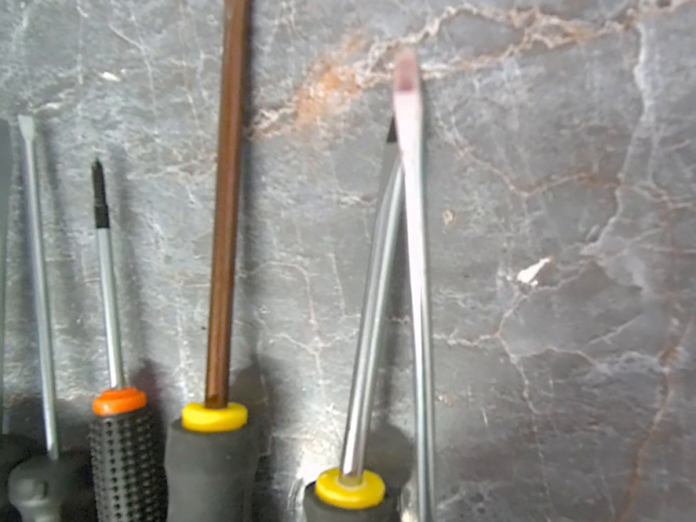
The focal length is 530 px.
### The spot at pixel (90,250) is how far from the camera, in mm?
141 mm

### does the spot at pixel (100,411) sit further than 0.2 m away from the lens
no

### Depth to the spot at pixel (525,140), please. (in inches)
4.0 in

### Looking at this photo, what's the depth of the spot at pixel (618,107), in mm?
95 mm

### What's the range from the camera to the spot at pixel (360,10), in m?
0.113 m

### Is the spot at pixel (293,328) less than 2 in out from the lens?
no

